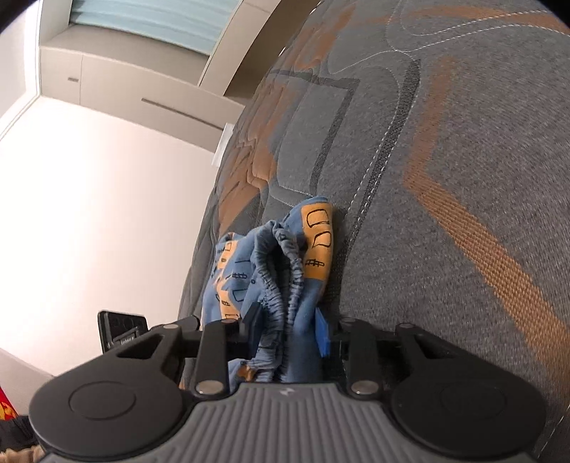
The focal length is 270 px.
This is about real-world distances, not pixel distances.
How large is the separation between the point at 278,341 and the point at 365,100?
0.158 metres

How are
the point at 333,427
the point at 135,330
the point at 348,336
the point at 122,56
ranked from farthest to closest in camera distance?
the point at 122,56 → the point at 135,330 → the point at 348,336 → the point at 333,427

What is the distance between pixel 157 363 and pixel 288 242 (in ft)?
0.303

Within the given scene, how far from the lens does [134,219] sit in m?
1.562

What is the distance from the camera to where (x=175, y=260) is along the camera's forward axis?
1645mm

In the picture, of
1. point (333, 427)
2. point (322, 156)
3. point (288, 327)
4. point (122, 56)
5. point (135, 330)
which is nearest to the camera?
point (333, 427)

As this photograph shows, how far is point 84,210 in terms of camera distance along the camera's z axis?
4.509ft

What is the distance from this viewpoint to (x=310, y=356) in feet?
0.410

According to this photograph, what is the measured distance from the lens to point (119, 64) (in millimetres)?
1200

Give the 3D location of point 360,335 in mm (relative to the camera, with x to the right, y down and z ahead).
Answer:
(25, 30, 85)

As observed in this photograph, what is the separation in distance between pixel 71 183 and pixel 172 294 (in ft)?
3.616

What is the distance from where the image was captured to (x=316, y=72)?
0.901 ft

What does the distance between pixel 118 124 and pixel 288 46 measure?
1.677 meters

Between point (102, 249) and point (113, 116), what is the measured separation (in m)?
1.118

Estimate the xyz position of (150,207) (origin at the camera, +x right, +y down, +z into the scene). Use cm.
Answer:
(-95.7, -29.2, 164.3)

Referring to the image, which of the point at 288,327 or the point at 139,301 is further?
the point at 139,301

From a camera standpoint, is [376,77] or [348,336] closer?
[348,336]

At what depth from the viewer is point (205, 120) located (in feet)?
5.681

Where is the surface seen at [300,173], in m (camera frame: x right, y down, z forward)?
(0.011, -0.062, 0.209)

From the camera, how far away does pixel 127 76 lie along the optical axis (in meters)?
1.300

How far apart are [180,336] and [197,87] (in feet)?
6.167

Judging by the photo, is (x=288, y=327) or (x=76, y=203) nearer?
(x=288, y=327)

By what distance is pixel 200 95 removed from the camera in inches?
60.13
